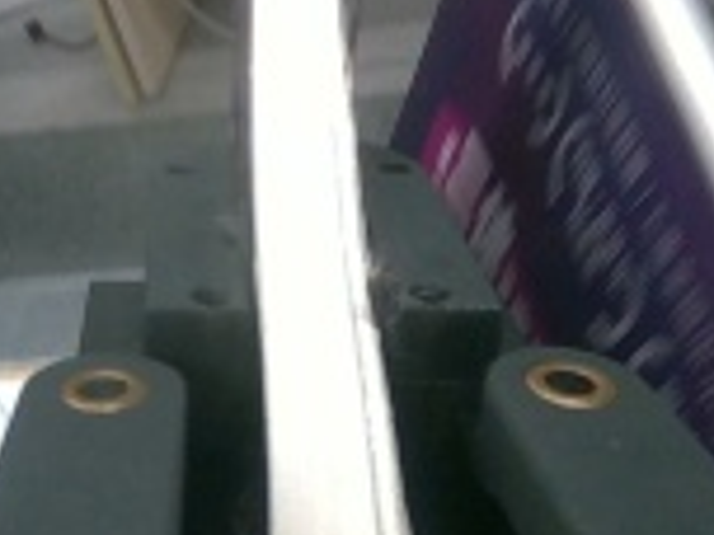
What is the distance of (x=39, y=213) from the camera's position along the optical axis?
1.573m

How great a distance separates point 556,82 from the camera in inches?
7.14

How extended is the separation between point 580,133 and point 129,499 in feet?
0.418

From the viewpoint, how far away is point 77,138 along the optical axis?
1.701 meters

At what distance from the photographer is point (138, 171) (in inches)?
63.39

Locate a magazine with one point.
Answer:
(321, 63)

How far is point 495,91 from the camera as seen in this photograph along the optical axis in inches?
8.06

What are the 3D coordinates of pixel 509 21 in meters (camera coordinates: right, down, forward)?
(0.029, -0.048, 0.200)

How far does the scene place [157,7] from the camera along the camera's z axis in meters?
1.744

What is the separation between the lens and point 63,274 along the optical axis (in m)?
1.464

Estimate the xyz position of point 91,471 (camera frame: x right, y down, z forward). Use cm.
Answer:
(-1.6, 1.2, 6.2)

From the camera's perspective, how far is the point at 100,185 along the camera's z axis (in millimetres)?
1598
